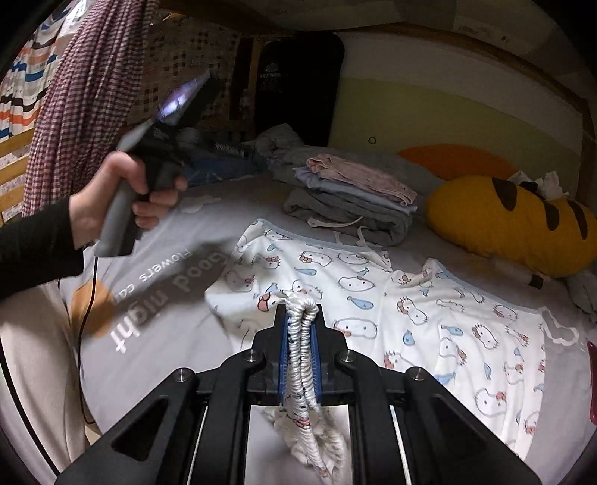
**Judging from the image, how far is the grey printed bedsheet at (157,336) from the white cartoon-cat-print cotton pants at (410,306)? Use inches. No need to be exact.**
12 inches

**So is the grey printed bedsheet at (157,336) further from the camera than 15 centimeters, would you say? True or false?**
True

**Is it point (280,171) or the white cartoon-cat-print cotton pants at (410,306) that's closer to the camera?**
The white cartoon-cat-print cotton pants at (410,306)

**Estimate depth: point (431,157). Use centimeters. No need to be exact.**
79 centimeters

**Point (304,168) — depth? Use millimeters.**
550 millimeters

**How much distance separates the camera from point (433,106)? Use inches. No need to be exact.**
31 inches

